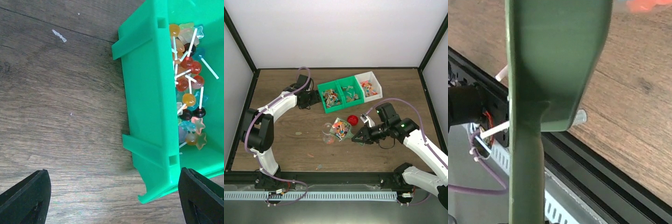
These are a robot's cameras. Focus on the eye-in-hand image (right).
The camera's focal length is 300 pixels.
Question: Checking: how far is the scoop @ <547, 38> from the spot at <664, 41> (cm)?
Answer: Approximately 20.0 centimetres.

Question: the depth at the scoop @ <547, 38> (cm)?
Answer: It's about 8.1 centimetres away.

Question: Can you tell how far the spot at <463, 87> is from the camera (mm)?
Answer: Close to 476 millimetres.

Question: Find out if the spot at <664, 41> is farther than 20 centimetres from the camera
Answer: yep

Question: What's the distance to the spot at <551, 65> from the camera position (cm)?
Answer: I'd say 8.7 centimetres.

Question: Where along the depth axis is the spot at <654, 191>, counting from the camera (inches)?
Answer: Roughly 11.1 inches from the viewpoint.

